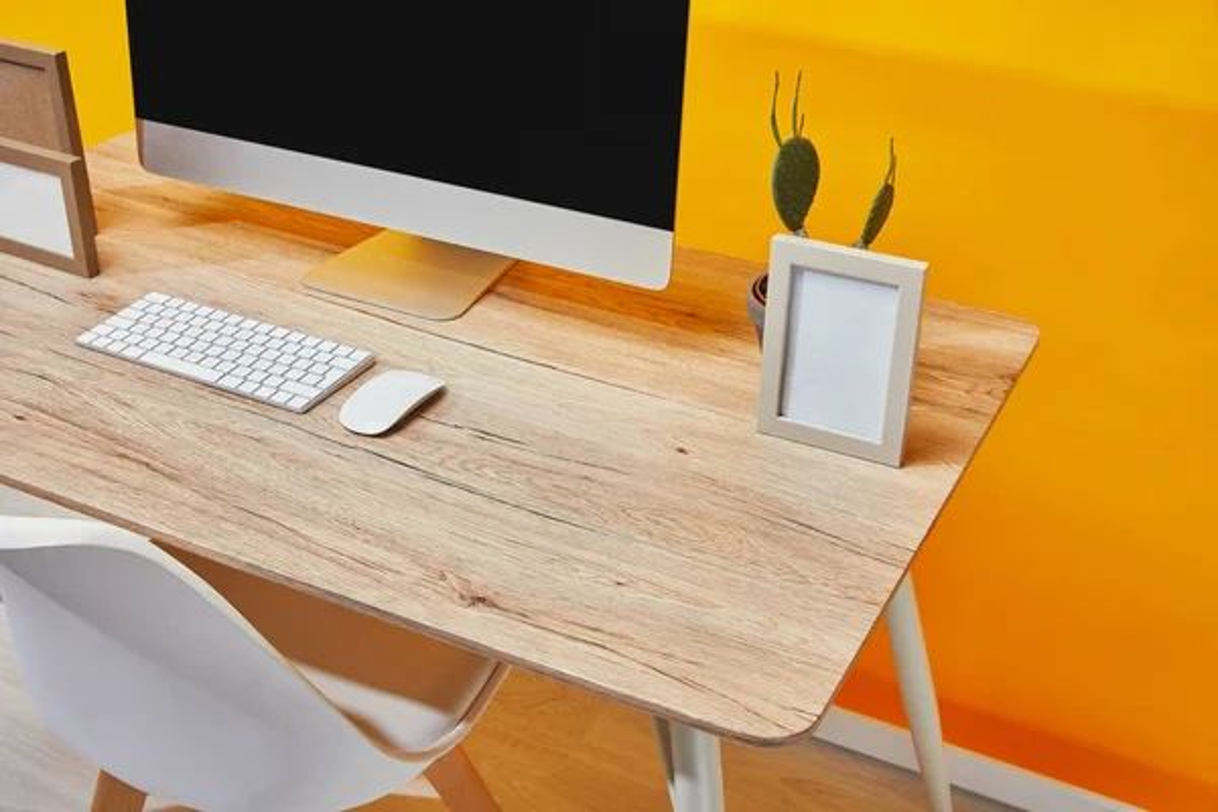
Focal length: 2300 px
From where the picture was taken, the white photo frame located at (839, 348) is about 7.0 ft away.
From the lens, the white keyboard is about 7.6 ft away.
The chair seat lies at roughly 7.6 ft from the camera.
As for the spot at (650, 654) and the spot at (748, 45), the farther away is the spot at (748, 45).
